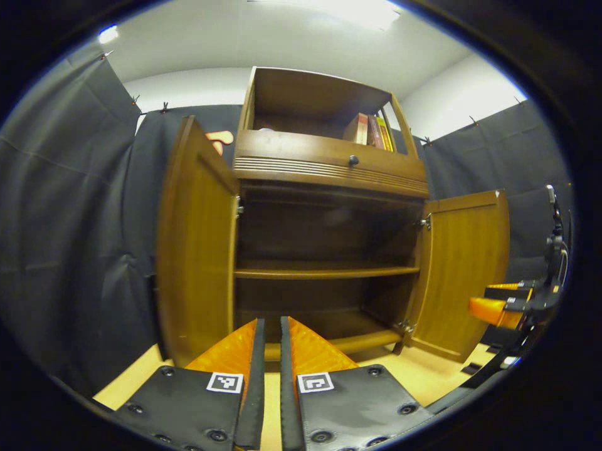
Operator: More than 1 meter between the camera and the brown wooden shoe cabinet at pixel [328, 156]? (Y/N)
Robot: N.
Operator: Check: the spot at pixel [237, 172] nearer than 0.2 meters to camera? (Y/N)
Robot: N.
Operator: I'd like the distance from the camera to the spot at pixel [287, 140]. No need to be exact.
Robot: Roughly 0.44 meters.
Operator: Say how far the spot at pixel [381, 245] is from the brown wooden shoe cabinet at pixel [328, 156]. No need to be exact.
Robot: It's about 0.49 meters.
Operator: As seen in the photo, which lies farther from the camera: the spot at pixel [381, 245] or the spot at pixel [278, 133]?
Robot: The spot at pixel [381, 245] is the farther one.
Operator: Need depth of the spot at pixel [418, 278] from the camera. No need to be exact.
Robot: I'd estimate 0.53 meters.
